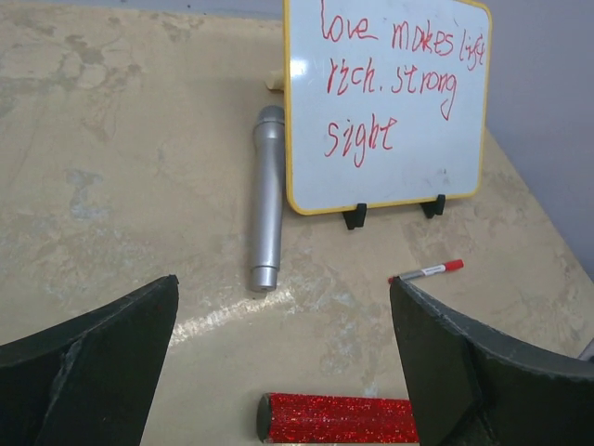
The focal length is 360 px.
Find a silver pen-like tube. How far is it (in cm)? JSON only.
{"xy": [269, 130], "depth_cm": 43.2}
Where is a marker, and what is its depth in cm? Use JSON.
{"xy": [452, 265], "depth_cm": 51.7}
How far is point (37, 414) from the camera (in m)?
0.069
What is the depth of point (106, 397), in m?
0.094
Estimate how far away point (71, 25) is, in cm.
42.6
